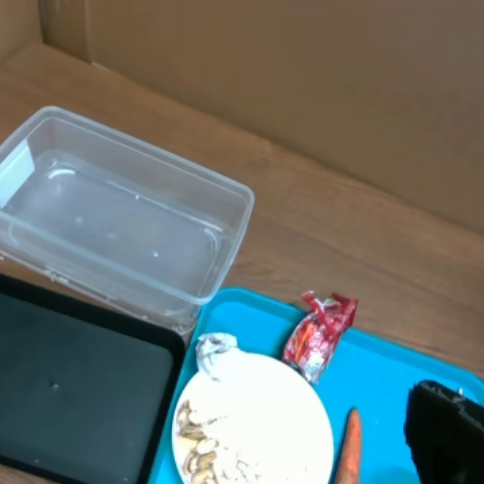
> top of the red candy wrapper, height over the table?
Its top is 4.1 centimetres up.
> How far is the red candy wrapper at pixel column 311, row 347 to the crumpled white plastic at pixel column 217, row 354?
My estimate is 13.4 centimetres.
